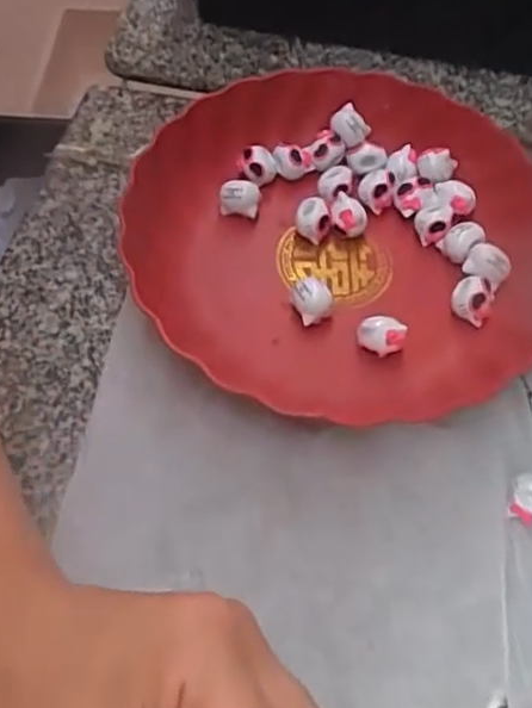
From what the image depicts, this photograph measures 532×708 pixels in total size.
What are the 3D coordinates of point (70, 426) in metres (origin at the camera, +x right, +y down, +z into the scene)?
(-0.104, 0.038, 0.373)

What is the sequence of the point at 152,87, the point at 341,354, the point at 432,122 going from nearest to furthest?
the point at 341,354 → the point at 432,122 → the point at 152,87

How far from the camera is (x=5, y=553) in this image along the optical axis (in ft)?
0.814

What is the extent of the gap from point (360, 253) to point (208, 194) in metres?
0.102

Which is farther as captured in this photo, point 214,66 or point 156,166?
point 214,66

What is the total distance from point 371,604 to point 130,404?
156 millimetres

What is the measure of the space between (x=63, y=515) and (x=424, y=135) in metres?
0.316

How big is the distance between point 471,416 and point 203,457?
140 mm

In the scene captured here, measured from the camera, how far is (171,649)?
0.644 ft

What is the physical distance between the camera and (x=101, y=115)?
1.601 ft

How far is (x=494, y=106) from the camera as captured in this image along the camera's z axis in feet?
1.646

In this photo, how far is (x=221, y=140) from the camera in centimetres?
43.0

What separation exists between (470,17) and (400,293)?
274mm

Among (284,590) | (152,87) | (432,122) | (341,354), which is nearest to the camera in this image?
(284,590)

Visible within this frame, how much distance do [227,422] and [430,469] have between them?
105 millimetres

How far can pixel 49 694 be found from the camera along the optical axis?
0.635 ft

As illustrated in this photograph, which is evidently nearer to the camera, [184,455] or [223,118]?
[184,455]

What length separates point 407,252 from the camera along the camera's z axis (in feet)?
1.438

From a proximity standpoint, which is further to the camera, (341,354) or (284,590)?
(341,354)

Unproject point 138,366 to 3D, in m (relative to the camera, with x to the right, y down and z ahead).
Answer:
(-0.071, 0.006, 0.390)

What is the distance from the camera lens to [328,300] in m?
0.394

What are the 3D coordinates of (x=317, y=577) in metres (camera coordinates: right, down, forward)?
(0.024, 0.104, 0.341)

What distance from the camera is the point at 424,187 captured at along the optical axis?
0.435 meters
